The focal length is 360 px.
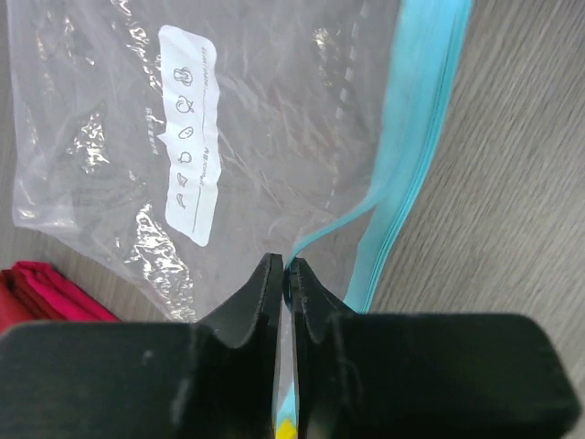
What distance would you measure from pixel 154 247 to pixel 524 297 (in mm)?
242

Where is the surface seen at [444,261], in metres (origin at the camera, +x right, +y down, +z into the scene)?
(0.081, 0.021, 0.192)

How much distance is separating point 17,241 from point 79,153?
5.46 inches

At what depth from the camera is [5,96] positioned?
1.081ft

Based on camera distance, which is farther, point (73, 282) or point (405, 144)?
point (73, 282)

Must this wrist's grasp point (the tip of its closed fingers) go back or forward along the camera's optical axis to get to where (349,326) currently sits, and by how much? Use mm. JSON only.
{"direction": "back", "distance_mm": 114}

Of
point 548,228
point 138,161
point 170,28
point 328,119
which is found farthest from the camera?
point 138,161

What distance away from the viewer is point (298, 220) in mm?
220

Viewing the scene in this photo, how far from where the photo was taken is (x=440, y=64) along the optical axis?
0.179m

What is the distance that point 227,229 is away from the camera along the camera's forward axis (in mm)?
247

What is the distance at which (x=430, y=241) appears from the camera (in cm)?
19.4

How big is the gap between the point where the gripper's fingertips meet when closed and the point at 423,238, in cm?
8.8

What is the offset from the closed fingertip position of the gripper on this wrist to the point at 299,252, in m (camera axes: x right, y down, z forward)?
(0.007, 0.001, 0.072)

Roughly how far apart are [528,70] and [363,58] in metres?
0.080

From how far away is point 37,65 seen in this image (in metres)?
0.301

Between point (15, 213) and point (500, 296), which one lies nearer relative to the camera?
point (500, 296)

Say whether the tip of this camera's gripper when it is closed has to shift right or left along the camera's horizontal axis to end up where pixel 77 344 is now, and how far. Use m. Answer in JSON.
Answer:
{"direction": "left", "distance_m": 0.017}

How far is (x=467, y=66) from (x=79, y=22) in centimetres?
28.3

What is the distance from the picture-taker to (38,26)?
0.963 ft

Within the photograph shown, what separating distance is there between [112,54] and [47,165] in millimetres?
117

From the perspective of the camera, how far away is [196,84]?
0.242m

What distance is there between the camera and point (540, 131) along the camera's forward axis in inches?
6.61

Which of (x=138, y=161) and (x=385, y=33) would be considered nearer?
(x=385, y=33)

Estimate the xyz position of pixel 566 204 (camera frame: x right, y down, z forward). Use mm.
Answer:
(129, -8, 167)

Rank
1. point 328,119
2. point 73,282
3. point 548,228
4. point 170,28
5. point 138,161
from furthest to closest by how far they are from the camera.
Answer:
point 73,282 → point 138,161 → point 170,28 → point 328,119 → point 548,228

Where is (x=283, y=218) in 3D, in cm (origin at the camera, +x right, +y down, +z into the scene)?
(-0.6, -0.2, 22.5)

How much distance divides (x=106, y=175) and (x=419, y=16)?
0.791 ft
